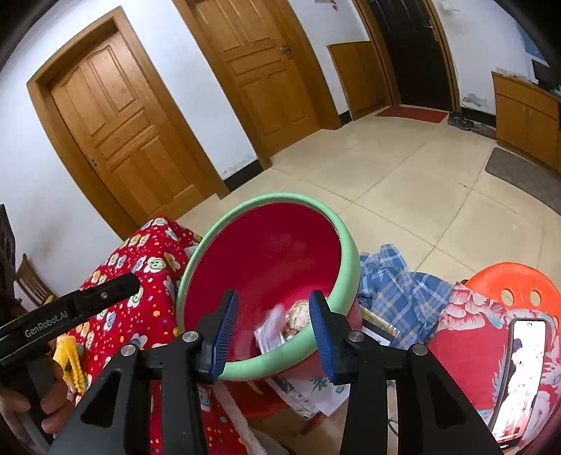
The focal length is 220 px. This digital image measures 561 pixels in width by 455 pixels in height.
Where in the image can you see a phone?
(519, 378)

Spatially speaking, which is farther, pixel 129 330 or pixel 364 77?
pixel 364 77

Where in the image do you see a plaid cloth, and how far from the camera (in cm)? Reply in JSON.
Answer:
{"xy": [403, 284], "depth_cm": 56.1}

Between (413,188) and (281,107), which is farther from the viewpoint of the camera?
(281,107)

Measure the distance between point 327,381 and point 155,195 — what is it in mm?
1887

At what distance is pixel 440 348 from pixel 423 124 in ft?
6.810

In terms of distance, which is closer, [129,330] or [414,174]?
[129,330]

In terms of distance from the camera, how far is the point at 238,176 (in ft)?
5.704

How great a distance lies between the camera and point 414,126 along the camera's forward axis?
1.441m

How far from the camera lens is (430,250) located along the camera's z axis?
0.698m

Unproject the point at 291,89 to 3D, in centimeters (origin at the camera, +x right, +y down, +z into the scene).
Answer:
(15.7, -146.3, 174.4)

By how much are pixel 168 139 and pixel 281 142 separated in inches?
41.94

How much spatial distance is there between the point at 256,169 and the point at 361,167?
88.5cm

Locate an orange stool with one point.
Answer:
(511,287)

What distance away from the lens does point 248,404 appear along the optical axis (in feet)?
0.803

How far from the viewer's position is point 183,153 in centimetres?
161.2

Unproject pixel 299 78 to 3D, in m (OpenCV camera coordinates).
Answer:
(0.240, -1.604, 1.712)

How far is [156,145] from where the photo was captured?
1.473m

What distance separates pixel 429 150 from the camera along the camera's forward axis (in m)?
1.130

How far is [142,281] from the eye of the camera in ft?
0.874
